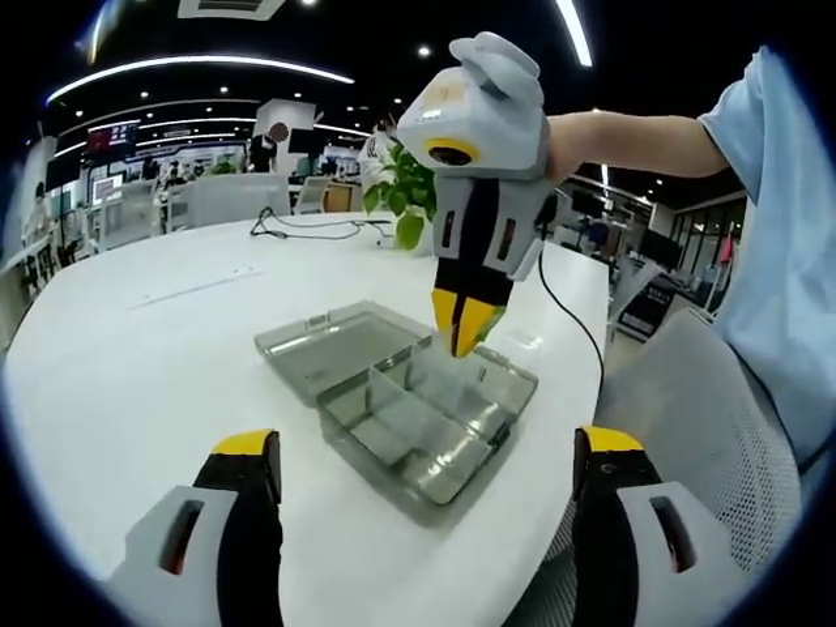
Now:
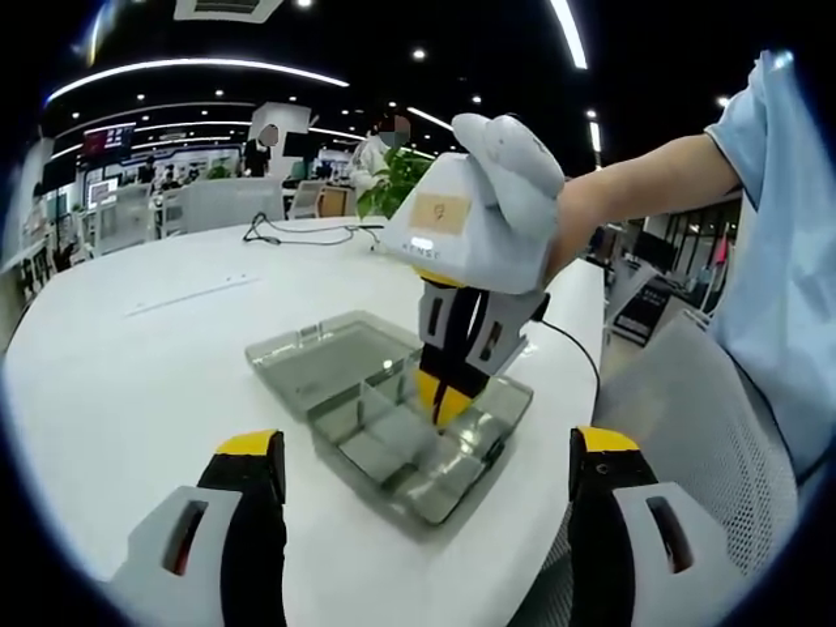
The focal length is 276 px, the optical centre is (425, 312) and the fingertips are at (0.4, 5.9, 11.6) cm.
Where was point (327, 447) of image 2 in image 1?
[336, 431]
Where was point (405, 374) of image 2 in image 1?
[412, 361]
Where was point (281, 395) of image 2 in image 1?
[290, 381]
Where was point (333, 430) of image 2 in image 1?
[343, 414]
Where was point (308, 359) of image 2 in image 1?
[317, 348]
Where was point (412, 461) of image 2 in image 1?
[419, 446]
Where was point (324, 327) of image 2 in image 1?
[332, 317]
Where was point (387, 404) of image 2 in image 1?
[395, 389]
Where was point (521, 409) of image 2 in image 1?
[527, 396]
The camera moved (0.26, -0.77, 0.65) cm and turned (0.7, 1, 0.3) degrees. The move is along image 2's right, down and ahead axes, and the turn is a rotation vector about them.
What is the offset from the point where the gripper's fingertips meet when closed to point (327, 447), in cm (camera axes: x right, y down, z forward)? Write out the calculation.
Same point in image 1: (336, 431)
Lens distortion: too large to triangulate
Depth by eye ≈ 15.4 cm
Right of the camera ≈ -6.3 cm
Down from the camera ≈ 8.7 cm
From the fingertips = (right, down, depth) - fingertips = (-6.3, 8.7, 15.4) - (0.4, 5.9, 11.6) = (-6.7, 2.8, 3.8) cm
Between the fingers? no
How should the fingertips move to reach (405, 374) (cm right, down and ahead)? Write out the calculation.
Same point in image 1: (412, 361)
Lens distortion: small
With the camera's turn undone = (412, 361) rotated by (-0.7, -1, -0.3) degrees = (407, 365)
Parallax in y = 365 - 374 = -9 px, too small to triangulate
Depth by eye ≈ 25.4 cm
Right of the camera = (x - centre x) * depth / focal length = (405 - 425) * 25.4 / 276 = -1.8 cm
Down from the camera = (y - centre y) * depth / focal length = (374 - 312) * 25.4 / 276 = 5.7 cm
From the fingertips = (right, down, depth) - fingertips = (-1.8, 5.7, 25.4) - (0.4, 5.9, 11.6) = (-2.2, -0.2, 13.8) cm
Between the fingers? no
